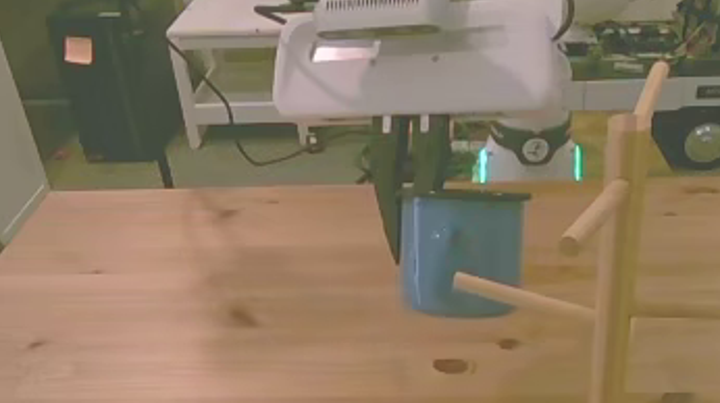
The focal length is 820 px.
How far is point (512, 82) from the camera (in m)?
0.520
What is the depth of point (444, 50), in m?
0.538
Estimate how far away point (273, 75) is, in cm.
58.0
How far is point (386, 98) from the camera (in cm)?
55.1
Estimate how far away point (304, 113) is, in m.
0.592
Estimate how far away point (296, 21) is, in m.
0.572
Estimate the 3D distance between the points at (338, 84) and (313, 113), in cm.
3.7
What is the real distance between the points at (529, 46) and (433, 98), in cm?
7.0
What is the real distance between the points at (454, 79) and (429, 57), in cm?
2.4
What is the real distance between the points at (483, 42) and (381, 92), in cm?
7.6
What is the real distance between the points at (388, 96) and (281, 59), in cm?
8.6
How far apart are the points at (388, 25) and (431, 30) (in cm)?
3.2
